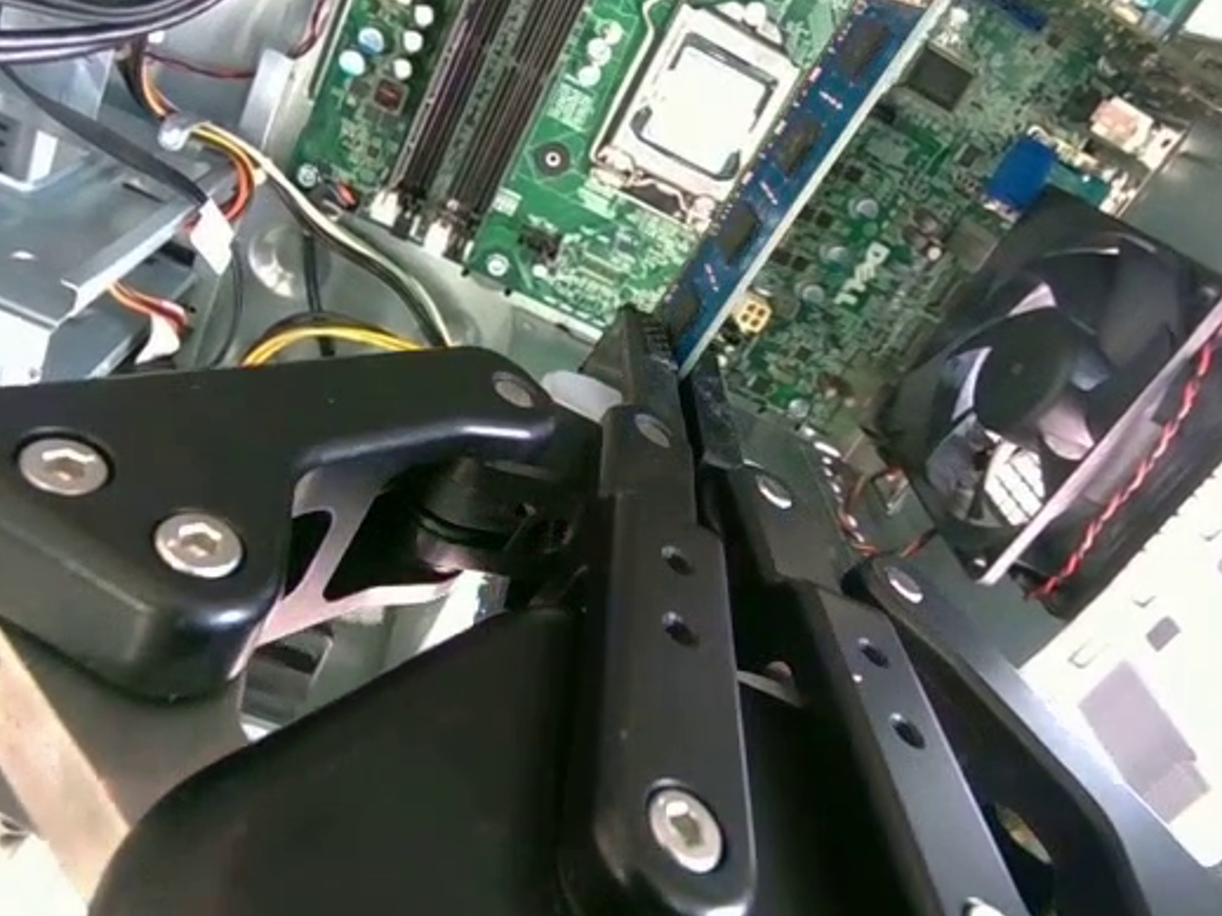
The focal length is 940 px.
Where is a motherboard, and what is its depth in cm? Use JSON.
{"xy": [629, 90], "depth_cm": 30.8}
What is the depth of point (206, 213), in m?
0.27
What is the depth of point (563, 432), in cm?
12.4
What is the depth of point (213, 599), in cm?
7.1
